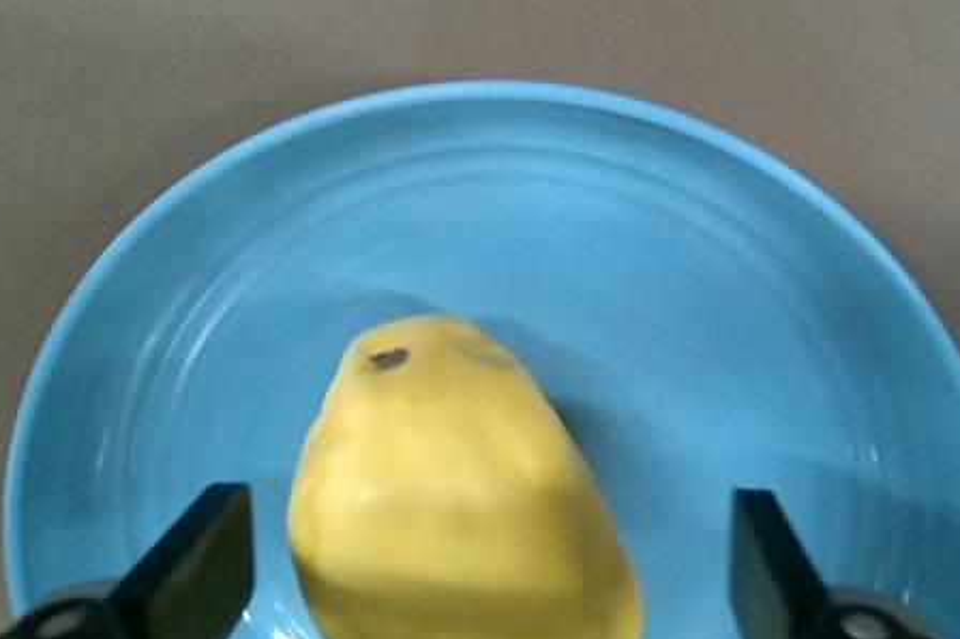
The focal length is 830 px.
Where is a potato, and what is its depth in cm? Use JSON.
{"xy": [459, 524], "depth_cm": 12.8}
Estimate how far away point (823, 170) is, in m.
0.171
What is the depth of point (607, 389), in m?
0.171
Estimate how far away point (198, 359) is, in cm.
17.1
